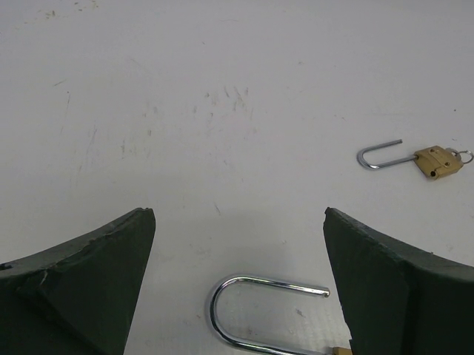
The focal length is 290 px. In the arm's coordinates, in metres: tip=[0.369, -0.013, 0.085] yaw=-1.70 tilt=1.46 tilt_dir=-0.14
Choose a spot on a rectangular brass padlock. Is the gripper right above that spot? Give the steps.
Rectangular brass padlock: at (435, 160)
Where the gripper would land: (228, 257)
Gap right in the picture ~ 0.180 m
Gap up in the picture ~ 0.089 m
Picture right, in the arm's axes = (cos(yaw), sin(yaw)) = (cos(-1.70), sin(-1.70)) = (-0.129, -0.992)
Picture up, in the arm's axes = (-sin(yaw), cos(yaw)) = (0.992, -0.129)
Move = gap right * picture right + gap up * picture up = 0.180 * (-0.129, -0.992) + 0.089 * (0.992, -0.129) = (0.065, -0.190) m
Target = tip + move = (0.369, -0.013) + (0.065, -0.190) = (0.434, -0.203) m
Length of the move = sqrt(0.065**2 + (-0.190)**2) = 0.201 m
Lined up (within 0.02 m)? 0.201 >= 0.02, so no
